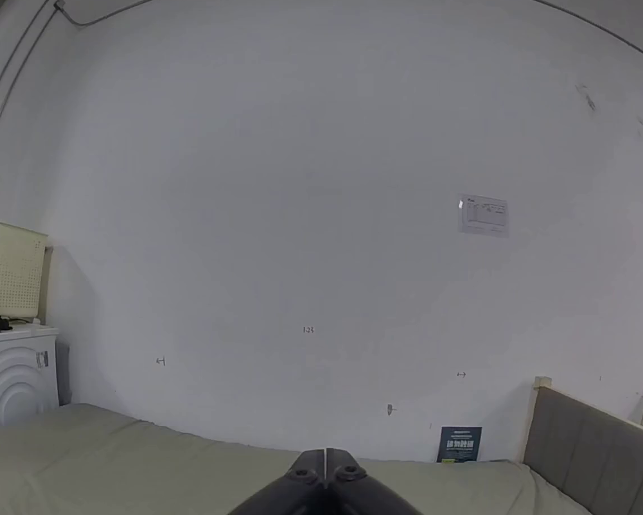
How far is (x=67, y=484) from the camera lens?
0.527 m

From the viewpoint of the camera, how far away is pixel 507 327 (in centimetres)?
110.6

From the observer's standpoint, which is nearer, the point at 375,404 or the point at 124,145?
the point at 375,404

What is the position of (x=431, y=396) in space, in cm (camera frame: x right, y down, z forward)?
(42.4, 51.8, 109.1)

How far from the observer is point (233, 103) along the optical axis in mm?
1405

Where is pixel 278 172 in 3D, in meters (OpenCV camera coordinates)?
(-0.174, -0.356, 1.307)

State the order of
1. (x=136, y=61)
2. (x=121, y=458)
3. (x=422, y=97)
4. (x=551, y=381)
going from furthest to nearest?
(x=136, y=61), (x=422, y=97), (x=551, y=381), (x=121, y=458)

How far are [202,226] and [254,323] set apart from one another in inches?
18.52

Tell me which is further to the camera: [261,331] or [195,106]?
[195,106]

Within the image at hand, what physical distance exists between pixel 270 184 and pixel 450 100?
0.887 m

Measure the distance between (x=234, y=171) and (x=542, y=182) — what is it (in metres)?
1.341

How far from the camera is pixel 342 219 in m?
1.242

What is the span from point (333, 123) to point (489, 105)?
0.729 metres

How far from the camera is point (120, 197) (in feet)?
4.583

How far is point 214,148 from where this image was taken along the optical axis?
4.493 feet

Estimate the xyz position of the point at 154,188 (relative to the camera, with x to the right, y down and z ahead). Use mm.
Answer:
(-776, -349, 1375)

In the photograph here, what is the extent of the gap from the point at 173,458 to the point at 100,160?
1.547 metres

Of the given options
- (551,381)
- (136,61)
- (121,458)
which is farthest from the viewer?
(136,61)

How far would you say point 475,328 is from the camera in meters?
1.120

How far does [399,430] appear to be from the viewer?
1.079 m

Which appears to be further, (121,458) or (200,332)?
(200,332)

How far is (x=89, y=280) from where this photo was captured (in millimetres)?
1346

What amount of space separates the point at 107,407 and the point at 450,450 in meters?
1.599
